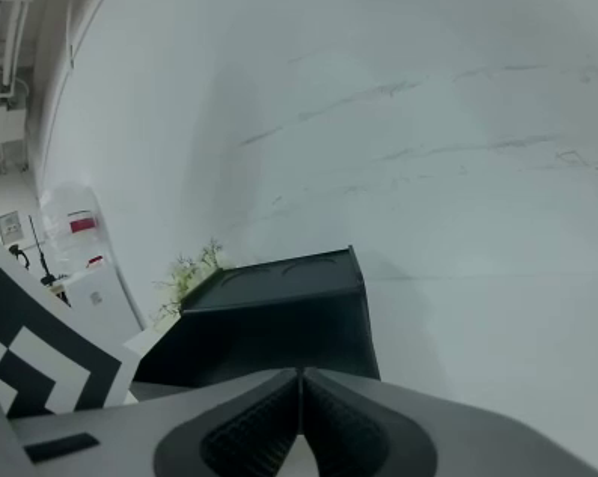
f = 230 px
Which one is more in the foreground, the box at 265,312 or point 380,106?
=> the box at 265,312
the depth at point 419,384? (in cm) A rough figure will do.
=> 37 centimetres
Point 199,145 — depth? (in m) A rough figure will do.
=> 0.48 metres
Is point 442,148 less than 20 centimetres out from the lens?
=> no
